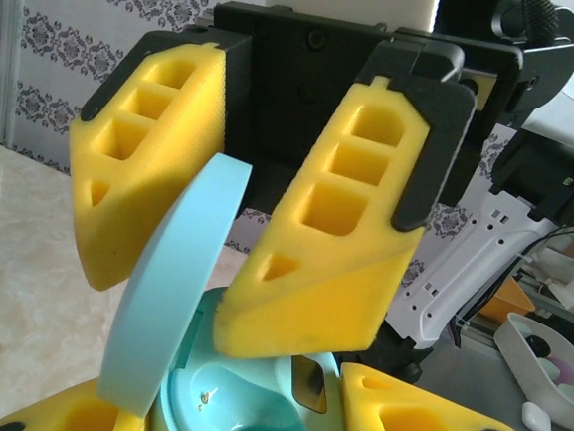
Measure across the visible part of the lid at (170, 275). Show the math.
Physical span ≈ 5.1 cm
Edges: (114, 404), (223, 154)
Span in pixels = √((223 − 114)² + (404 − 154)²) = 273 px
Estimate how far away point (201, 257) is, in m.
0.062
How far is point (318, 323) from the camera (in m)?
0.074
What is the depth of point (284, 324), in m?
0.071
